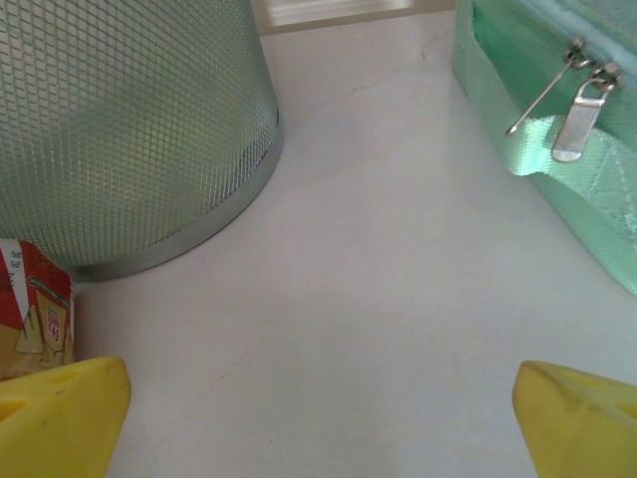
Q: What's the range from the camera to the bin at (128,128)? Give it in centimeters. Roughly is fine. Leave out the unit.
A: 17
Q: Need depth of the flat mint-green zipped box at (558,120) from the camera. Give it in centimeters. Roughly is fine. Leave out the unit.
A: 15
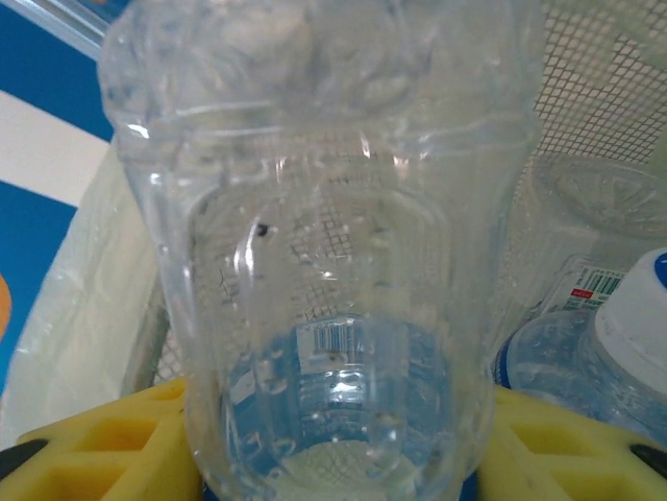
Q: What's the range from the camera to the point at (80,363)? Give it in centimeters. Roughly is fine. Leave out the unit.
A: 67
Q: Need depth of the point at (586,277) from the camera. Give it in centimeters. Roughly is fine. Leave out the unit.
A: 14
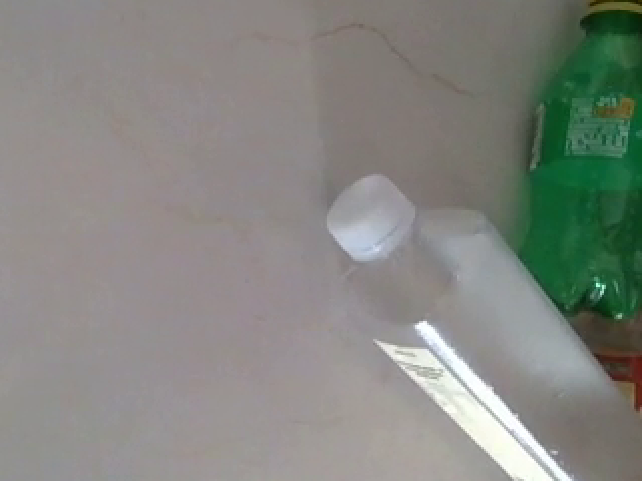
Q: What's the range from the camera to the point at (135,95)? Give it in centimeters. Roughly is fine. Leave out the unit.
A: 28
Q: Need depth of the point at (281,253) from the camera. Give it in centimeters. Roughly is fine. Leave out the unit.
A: 31
